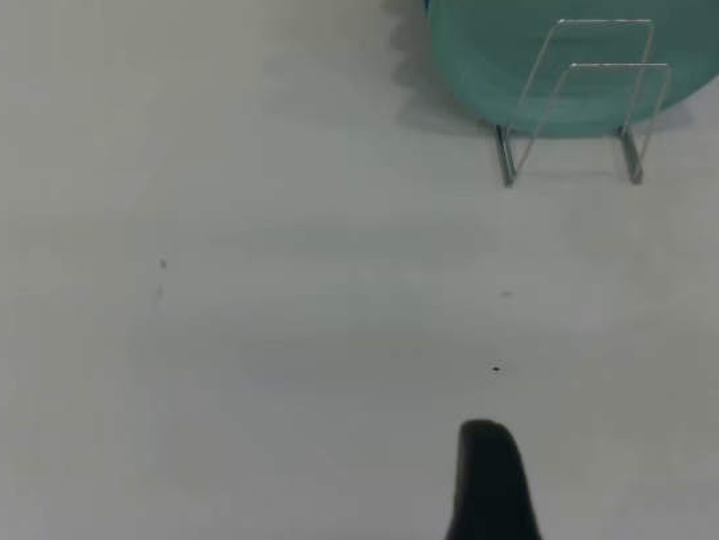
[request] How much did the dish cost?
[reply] Can't tell from the photo.
[request] The plate rack at pixel 604,23 is how far from the camera? Report lengths in cm. No need to be exact. Format: JSON
[reply] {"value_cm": 51}
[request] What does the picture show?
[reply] A teal plate or dish sits in a thin metal wire stand on a white surface, with a dark gripper tip at the bottom edge.
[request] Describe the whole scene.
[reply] A mostly bare white surface with a few small dark marks fills the view. At the upper right, a teal rounded dish, cut off by the top of the frame, stands in a metal wire rack. A blurry dark finger, likely the gripper's, pokes in from the bottom edge.
